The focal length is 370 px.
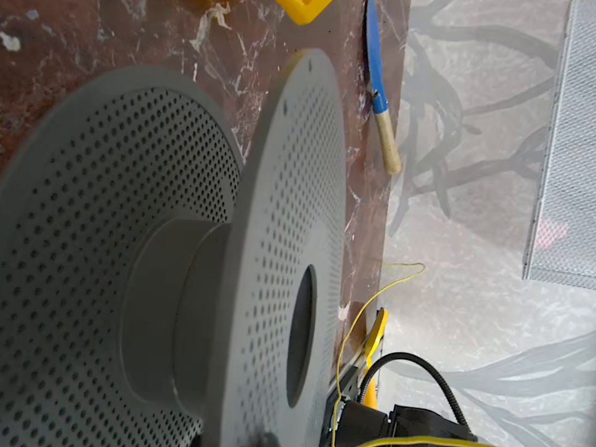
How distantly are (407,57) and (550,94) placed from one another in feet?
0.73

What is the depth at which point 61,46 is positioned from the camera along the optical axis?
4.90 inches

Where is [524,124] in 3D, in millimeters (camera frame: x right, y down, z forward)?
(353, -145, 675)

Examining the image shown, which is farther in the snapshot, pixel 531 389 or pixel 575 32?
pixel 531 389

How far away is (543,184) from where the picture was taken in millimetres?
572

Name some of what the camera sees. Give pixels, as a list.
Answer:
- grey spool [108,287]

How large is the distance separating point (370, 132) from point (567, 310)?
43.7cm

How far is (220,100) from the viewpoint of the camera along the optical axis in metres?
0.21

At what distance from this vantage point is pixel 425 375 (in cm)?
76.4

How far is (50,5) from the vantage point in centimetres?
12.0

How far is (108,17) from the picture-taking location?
142mm

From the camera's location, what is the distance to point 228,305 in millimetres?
66

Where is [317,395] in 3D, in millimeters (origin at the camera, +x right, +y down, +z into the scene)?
(8, 78, 179)

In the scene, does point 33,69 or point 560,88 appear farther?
point 560,88

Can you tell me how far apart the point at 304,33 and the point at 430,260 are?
0.54 meters

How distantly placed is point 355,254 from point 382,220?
0.495 ft

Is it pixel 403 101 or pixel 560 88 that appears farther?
pixel 403 101

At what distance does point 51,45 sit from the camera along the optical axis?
0.12 meters
